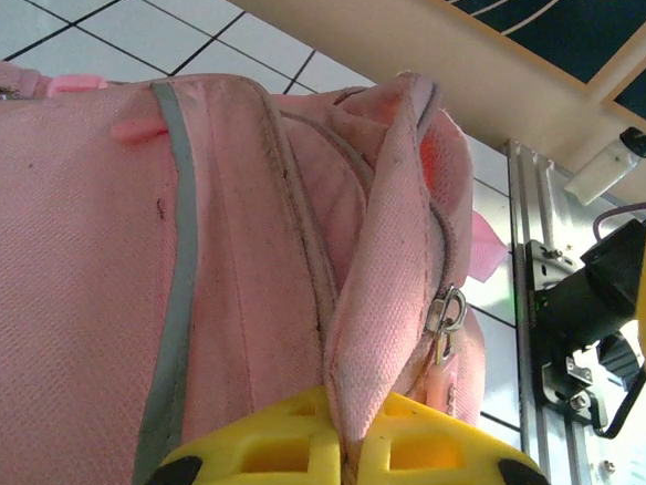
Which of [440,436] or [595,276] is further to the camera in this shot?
[595,276]

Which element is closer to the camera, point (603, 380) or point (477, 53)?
point (603, 380)

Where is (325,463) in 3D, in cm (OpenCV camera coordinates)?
(0.0, 3.2, 6.2)

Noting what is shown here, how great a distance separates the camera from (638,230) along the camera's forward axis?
334 mm

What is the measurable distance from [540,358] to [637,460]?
0.12m

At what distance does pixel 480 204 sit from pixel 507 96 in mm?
199

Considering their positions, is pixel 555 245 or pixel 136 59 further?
pixel 555 245

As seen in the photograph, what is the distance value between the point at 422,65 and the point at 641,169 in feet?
1.17

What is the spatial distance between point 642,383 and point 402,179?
40.5cm

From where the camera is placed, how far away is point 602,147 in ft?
2.05

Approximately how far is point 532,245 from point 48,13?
54.3 centimetres

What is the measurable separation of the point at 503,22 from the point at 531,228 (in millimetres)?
263

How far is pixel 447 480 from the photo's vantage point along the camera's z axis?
58 millimetres

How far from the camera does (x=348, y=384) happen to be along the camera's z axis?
76mm

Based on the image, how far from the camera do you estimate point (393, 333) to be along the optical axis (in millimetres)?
86

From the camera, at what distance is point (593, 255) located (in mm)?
370

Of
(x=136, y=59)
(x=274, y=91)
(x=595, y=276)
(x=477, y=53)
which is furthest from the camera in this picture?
(x=477, y=53)

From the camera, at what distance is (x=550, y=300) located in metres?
0.41

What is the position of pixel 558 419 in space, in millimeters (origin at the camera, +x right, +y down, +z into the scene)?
(200, 150, 361)

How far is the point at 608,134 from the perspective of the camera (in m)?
0.61

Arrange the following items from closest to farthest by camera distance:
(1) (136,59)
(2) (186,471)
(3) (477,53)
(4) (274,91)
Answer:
(2) (186,471)
(1) (136,59)
(4) (274,91)
(3) (477,53)

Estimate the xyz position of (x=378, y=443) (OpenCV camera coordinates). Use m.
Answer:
(0.009, 0.031, 0.067)

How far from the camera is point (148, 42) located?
17.71 inches
